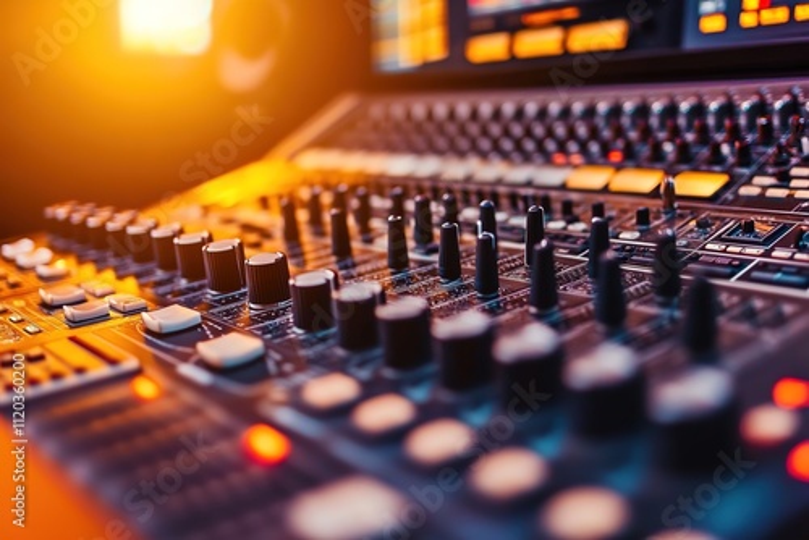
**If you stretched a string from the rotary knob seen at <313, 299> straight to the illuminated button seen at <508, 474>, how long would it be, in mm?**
96 millimetres

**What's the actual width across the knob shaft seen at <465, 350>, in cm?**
1.2 centimetres

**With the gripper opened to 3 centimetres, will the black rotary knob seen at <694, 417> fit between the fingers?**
yes

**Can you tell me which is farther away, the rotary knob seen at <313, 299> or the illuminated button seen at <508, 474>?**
the rotary knob

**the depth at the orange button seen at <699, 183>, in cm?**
38.8 centimetres

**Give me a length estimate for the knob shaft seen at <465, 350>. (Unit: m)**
0.017 metres

